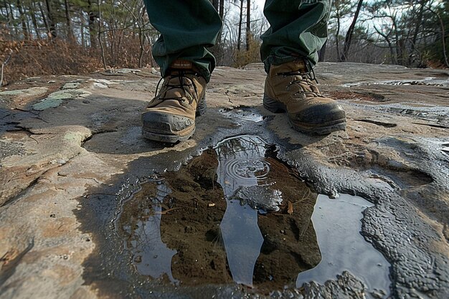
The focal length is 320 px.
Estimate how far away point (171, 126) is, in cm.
60.3
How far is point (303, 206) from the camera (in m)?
0.44
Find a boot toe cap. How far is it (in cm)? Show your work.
Position in the image: (166, 122)
Edge pixels: (142, 120), (194, 124)
Span in pixels = sqrt((194 - 142)^2 + (124 - 120)^2) = 52 px
Actual span ≈ 9.8 cm
Distance = focal length * actual span / span in pixels = 320 * 9.8 / 52 = 60.3 cm
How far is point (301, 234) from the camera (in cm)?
38.8
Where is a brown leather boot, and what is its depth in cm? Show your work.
Position in the image: (175, 106)
Edge pixels: (156, 140), (195, 72)
Span in pixels = sqrt((195 - 156)^2 + (140 - 72)^2) = 78 px
Actual span ≈ 16.3 cm
Distance = focal length * actual span / span in pixels = 320 * 16.3 / 78 = 66.9 cm
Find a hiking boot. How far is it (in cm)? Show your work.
Position in the image: (301, 100)
Edge pixels: (270, 72), (338, 130)
Span in pixels = sqrt((338 - 270)^2 + (130 - 72)^2) = 89 px
Actual span ≈ 20.0 cm
Distance = focal length * actual span / span in pixels = 320 * 20.0 / 89 = 71.9 cm
